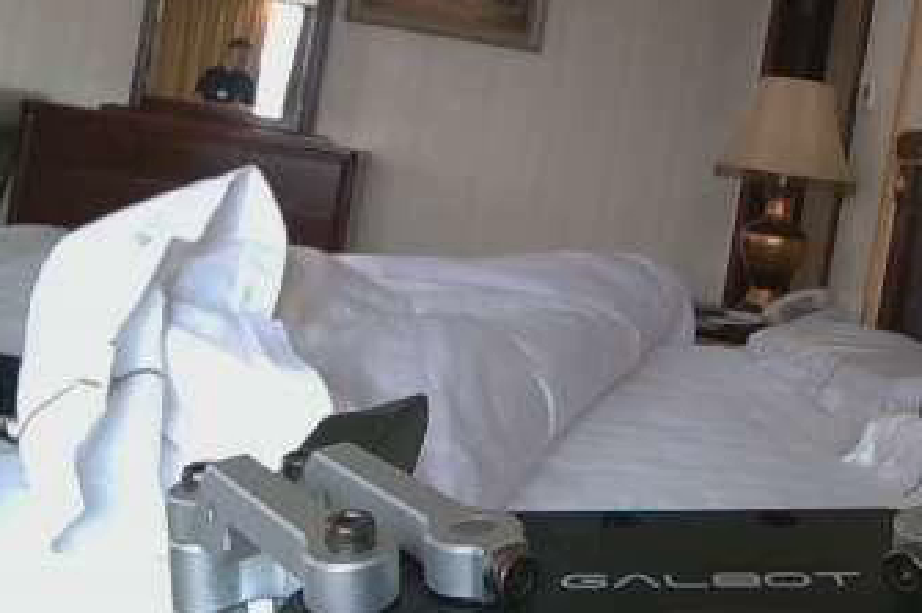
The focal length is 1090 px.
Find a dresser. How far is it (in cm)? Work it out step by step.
Pixel: (92, 160)
Edge pixels: (19, 160), (353, 189)
Size in pixels = sqrt((353 - 19)^2 + (189 - 160)^2) = 335 px
Physical size ≈ 116.0 cm
Depth = focal length * physical size / size in pixels = 1090 * 116.0 / 335 = 377.4 cm
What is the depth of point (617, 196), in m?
4.593
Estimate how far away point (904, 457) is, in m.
1.612
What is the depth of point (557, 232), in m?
4.534
